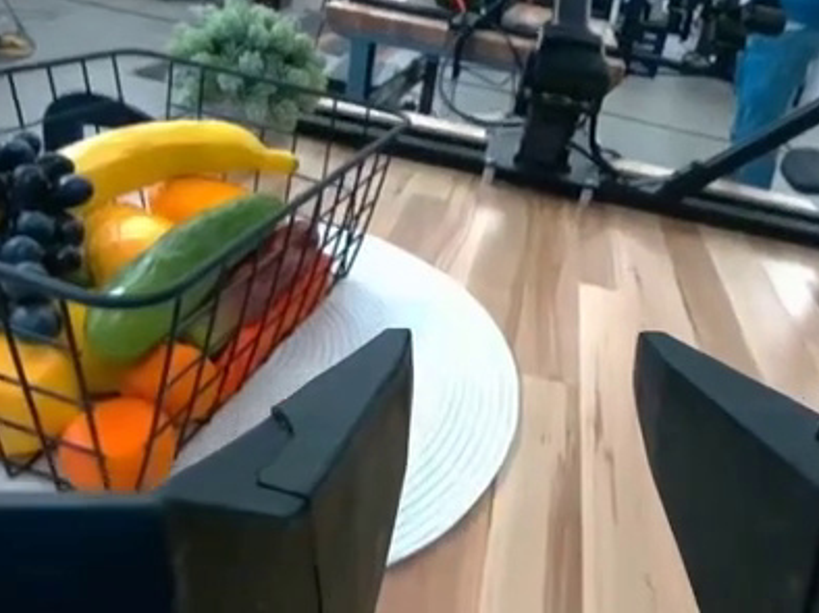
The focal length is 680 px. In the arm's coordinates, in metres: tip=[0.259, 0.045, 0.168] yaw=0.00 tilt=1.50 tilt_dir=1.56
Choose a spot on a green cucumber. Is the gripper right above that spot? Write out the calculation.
Green cucumber: pixel (125, 331)
Spot straight below the gripper: below the image
Gap right in the image ~ -0.151 m
Gap up in the image ~ 0.173 m
Image right, in the arm's axes = (cos(yaw), sin(yaw)) = (cos(0.00), sin(0.00)) = (1.000, 0.000)
Image up, in the arm's axes = (-sin(yaw), cos(yaw)) = (0.000, 1.000)
Move = gap right * image right + gap up * image up = -0.151 * (1.000, 0.000) + 0.173 * (0.000, 1.000) = (-0.151, 0.173) m
New position = tip + move = (0.259, 0.045) + (-0.151, 0.173) = (0.108, 0.218) m
Length of the move = sqrt((-0.151)**2 + 0.173**2) = 0.230 m
Lined up (within 0.02 m)? 0.230 >= 0.02, so no
